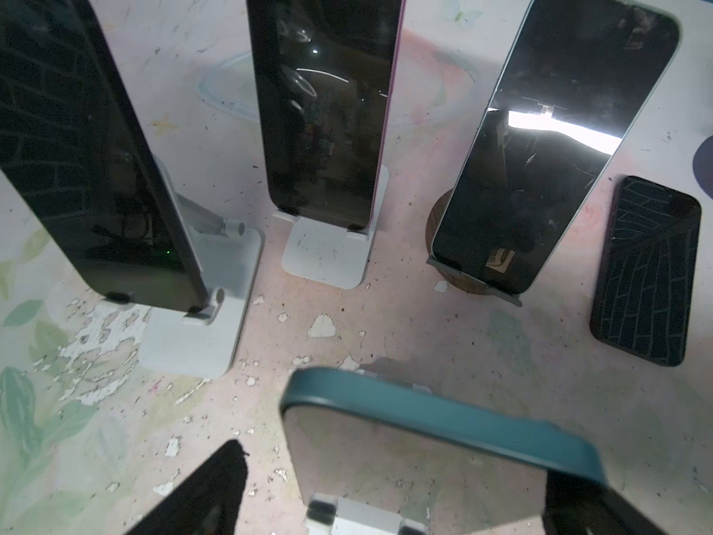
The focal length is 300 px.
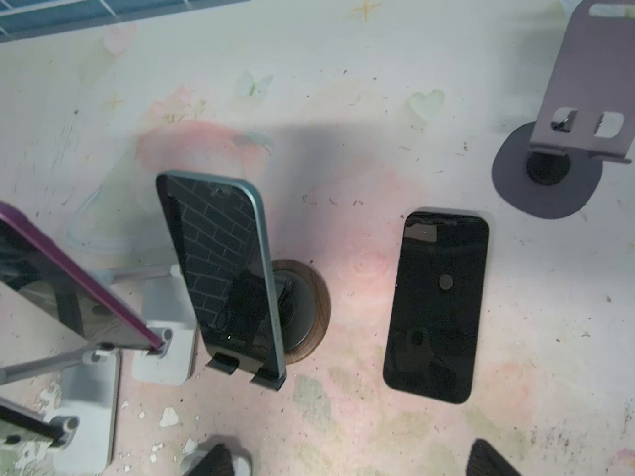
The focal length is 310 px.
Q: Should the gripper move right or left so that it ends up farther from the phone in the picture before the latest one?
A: Left
